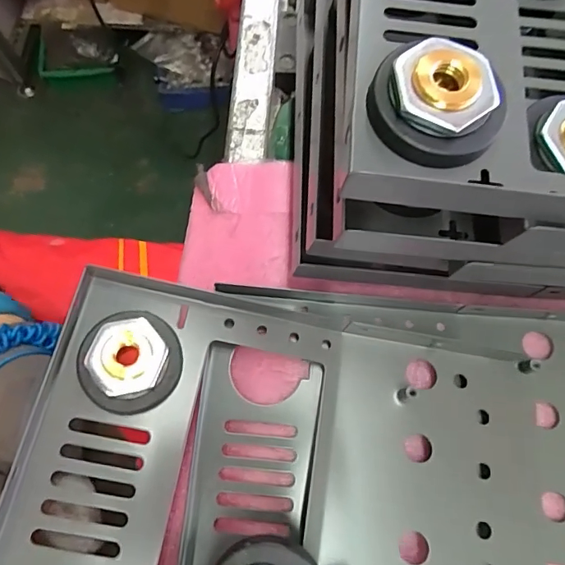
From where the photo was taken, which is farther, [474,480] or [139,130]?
[139,130]

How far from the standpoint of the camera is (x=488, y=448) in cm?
19.1

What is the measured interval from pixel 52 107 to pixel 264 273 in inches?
46.69

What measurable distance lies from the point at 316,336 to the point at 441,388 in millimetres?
55

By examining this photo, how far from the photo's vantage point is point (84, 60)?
1.056m

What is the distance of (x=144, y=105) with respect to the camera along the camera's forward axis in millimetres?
1136

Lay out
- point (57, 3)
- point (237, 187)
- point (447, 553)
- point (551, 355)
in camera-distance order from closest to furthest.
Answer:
point (447, 553), point (551, 355), point (237, 187), point (57, 3)

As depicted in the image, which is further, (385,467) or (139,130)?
(139,130)

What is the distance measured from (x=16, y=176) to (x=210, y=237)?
3.400ft

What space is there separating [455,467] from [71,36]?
1204mm

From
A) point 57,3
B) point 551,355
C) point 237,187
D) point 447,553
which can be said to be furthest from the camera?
point 57,3

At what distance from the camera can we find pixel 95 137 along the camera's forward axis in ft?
3.860

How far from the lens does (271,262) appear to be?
221 mm

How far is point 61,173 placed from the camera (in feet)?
3.912

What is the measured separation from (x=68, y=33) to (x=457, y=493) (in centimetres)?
121.6

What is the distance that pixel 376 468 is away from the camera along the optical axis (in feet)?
0.619

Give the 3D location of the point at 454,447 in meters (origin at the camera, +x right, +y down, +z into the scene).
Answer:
(0.068, 0.064, 0.191)

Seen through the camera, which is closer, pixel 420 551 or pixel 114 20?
pixel 420 551

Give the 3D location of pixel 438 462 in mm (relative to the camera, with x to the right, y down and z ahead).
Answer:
(61, 70, 189)

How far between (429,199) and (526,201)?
2.4 cm

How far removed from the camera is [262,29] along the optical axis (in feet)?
0.892

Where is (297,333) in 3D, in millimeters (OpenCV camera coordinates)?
(6, 21, 204)

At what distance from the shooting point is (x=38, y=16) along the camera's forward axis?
3.472 ft
